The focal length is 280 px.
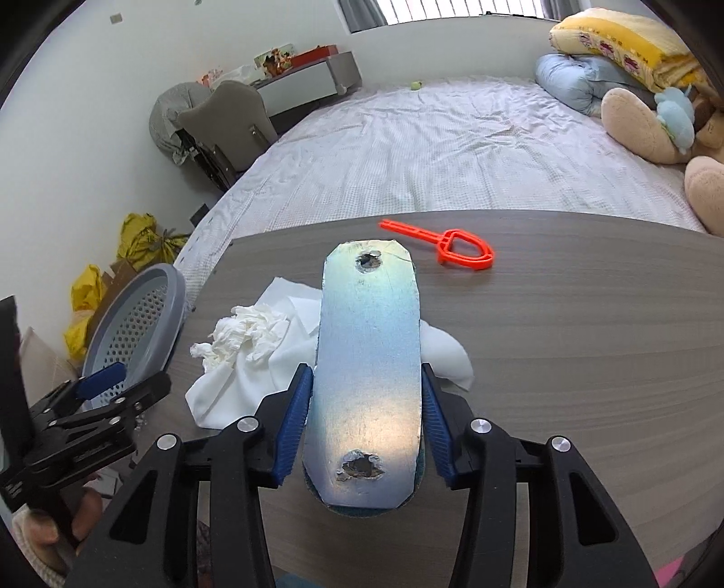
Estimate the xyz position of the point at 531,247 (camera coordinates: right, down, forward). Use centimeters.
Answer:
(14.1, -5.1, 19.8)

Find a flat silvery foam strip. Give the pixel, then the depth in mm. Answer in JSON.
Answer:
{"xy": [369, 362], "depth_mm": 119}

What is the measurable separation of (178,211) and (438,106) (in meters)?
1.480

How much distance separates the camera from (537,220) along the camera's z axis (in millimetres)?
211

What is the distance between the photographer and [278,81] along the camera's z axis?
3.189ft

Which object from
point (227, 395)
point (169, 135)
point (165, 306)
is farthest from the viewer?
point (169, 135)

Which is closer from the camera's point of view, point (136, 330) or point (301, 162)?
point (136, 330)

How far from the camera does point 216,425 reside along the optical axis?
0.187 metres

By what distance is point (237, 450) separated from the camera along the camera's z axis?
6.3 centimetres

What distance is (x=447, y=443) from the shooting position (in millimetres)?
72

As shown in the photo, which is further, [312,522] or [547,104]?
[547,104]

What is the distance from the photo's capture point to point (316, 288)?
0.777 feet

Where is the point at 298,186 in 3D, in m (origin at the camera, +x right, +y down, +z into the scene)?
(-0.152, -0.286, 0.596)

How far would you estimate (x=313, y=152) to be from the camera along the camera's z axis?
0.728 m

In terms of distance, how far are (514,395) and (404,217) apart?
192 millimetres

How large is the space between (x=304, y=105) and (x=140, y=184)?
0.997m

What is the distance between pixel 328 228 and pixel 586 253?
10.11 inches

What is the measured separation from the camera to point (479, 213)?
9.32 inches
